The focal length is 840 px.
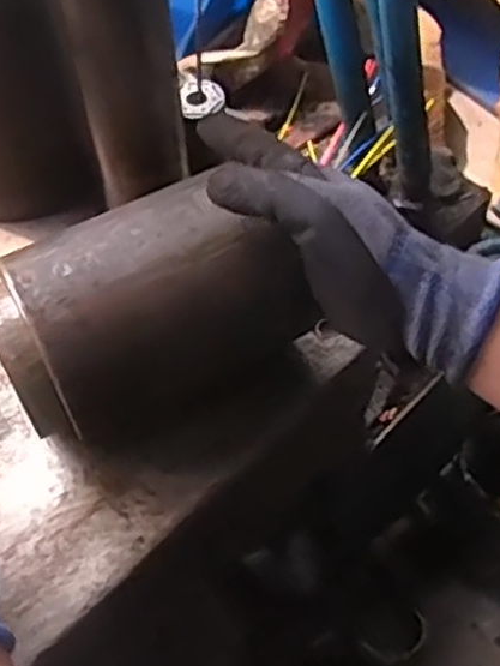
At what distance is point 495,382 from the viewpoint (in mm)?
425

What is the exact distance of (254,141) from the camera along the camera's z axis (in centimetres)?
47.0

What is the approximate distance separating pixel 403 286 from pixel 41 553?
0.246 meters

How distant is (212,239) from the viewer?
1.458ft

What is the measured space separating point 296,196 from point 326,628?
1.767 ft

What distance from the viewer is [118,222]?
1.481ft

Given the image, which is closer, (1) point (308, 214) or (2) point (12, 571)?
(1) point (308, 214)

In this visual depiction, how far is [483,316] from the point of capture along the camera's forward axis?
15.91 inches

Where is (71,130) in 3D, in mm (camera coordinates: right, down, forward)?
(-119, -135, 560)

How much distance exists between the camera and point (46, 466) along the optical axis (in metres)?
0.497

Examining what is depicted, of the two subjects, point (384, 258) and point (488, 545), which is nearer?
point (384, 258)

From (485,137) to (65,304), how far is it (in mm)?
989

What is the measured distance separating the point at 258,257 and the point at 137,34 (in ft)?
0.479

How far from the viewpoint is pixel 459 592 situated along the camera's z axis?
86.9 cm

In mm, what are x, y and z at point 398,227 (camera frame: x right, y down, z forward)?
(73, -52, 413)

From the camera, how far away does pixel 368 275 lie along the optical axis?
1.358 ft

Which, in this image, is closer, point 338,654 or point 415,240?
point 415,240

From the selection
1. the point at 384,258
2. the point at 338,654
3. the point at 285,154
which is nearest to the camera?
the point at 384,258

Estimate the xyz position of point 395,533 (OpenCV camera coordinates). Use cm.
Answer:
(15.0, 20.7, 87.1)

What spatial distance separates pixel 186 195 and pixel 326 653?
53.3cm

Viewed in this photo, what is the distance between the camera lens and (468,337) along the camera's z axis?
16.17 inches

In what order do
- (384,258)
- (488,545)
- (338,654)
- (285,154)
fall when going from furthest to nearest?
(488,545) > (338,654) > (285,154) > (384,258)

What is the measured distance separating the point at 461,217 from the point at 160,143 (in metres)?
0.304
